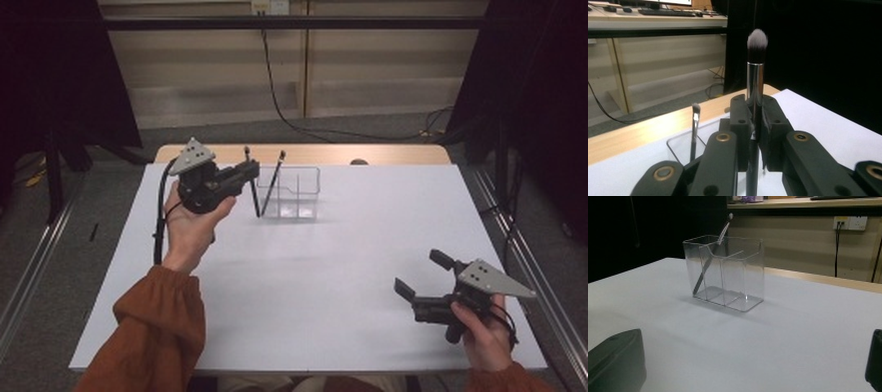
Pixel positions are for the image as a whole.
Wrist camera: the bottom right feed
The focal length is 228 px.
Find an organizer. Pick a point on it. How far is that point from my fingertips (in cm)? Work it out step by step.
Where the fingertips would meet: at (752, 334), depth ≈ 11.2 cm
Organizer: at (727, 272), depth ≈ 33.9 cm
Forward = object depth - fingertip depth = 33.9 - 11.2 = 22.7 cm
Right of the fingertips ≈ -1.8 cm
Down from the fingertips ≈ -8.0 cm
Straight-line distance = √(forward² + right² + down²) = √(22.7² + (-1.8)² + (-8.0)²) = 24.1 cm
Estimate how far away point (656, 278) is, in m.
0.538
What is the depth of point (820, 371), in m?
0.236
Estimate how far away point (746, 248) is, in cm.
36.5
